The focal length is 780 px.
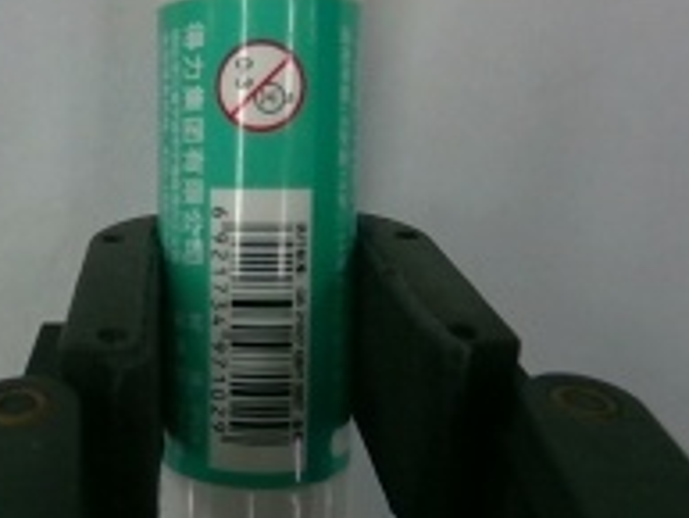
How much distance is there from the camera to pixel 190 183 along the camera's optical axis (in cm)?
8.0

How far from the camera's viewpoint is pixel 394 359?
0.08m

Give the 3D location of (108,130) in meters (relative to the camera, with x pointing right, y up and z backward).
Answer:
(-0.036, 0.020, -0.115)

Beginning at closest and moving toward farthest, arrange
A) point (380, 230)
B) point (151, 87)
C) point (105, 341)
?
point (105, 341) < point (380, 230) < point (151, 87)

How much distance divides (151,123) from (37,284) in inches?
1.22

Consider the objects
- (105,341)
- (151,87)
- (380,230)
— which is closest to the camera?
(105,341)

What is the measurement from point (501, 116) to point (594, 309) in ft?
0.10

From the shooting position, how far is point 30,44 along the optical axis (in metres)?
0.11

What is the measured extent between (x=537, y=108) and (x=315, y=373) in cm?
6.1

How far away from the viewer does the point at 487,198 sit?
0.12m

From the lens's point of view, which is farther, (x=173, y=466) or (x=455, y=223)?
(x=455, y=223)

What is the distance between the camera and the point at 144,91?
0.12 metres

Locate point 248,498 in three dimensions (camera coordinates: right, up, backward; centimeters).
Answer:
(-1.0, -2.5, -8.3)

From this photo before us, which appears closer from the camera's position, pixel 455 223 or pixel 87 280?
pixel 87 280

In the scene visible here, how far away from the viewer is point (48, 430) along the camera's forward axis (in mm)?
60

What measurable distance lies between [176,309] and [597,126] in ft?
0.24

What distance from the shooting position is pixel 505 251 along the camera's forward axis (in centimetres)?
12.3

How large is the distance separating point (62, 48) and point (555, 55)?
0.07 metres

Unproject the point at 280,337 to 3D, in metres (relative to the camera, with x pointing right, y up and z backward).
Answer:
(-0.007, -0.008, -0.081)

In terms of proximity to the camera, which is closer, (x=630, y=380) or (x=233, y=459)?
(x=233, y=459)

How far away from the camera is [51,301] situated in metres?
0.12

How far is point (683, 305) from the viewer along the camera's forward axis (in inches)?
4.99

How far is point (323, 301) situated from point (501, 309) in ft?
0.16
